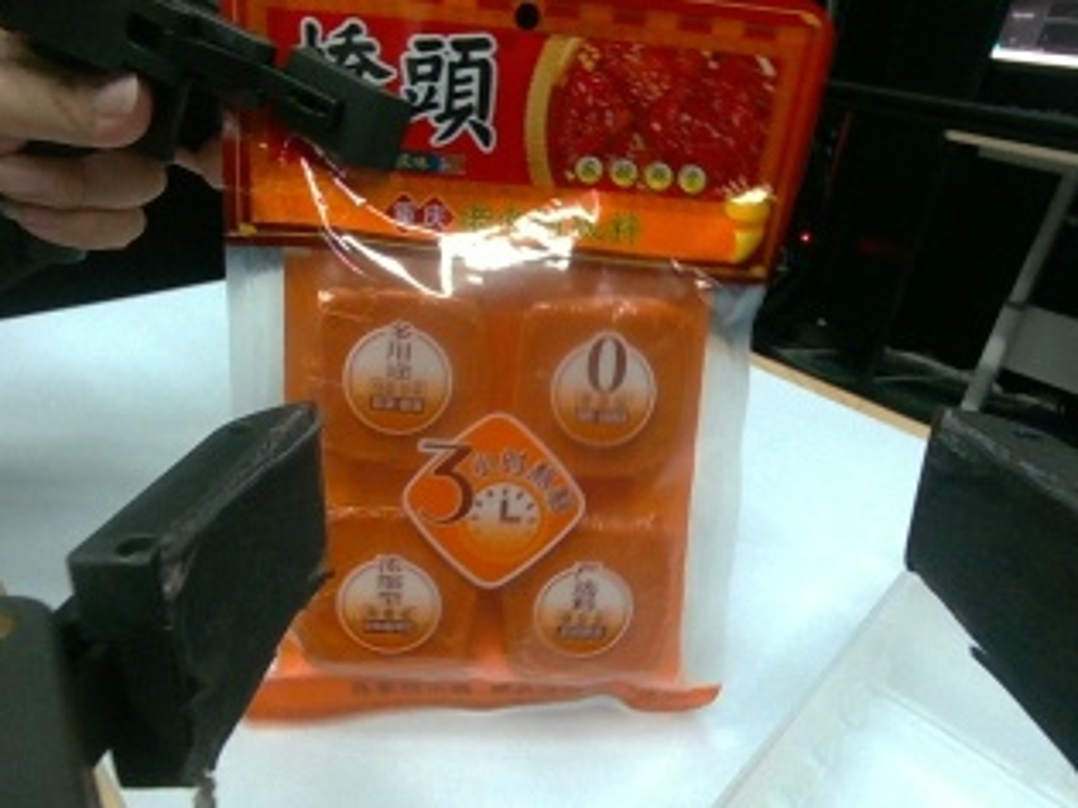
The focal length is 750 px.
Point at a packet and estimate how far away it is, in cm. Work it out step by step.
Location: (497, 296)
Edge pixels: (234, 359), (747, 359)
Span in pixels = 747 - 234 = 513 px
Real span: about 17.1 cm
Distance from the camera = focal length * real span / span in pixels = 750 * 17.1 / 513 = 25.0 cm
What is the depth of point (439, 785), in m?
0.268
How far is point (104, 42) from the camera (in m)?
0.208
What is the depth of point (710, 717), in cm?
30.4
